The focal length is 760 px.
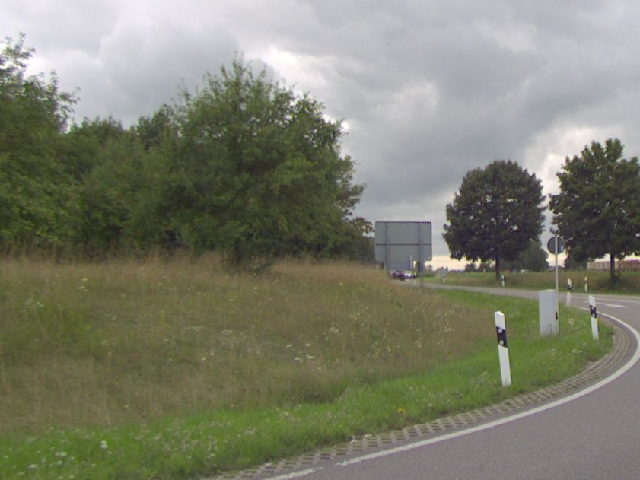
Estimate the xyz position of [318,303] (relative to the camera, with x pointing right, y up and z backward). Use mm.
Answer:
(6, -1466, -18198)

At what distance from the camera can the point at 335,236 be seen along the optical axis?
122ft

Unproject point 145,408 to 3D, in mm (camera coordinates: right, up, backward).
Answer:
(-2184, -2081, -9958)

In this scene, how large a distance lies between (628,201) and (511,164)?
67.7ft

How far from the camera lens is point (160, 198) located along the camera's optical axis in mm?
23235

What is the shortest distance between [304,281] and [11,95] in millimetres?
9470

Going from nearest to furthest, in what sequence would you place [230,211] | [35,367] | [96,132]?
[35,367], [230,211], [96,132]

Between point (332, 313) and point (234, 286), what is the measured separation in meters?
2.45

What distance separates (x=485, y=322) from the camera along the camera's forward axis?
23744 mm

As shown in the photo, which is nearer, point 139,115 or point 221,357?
point 221,357

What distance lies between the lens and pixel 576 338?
14948mm

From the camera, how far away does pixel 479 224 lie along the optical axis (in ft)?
223

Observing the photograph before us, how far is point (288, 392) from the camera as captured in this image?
36.6 ft

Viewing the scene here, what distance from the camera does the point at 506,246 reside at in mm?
67468

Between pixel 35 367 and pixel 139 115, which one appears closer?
pixel 35 367

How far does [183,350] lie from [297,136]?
11.7 m

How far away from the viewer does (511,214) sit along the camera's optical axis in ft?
226

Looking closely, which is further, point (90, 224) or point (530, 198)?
point (530, 198)

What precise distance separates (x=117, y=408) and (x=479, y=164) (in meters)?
63.3

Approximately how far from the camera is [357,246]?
39934 millimetres

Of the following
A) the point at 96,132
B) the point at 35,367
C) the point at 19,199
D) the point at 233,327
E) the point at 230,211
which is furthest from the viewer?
the point at 96,132

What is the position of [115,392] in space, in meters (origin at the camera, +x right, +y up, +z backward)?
(-2.50, -1.83, -9.73)

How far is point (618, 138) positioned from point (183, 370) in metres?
49.2
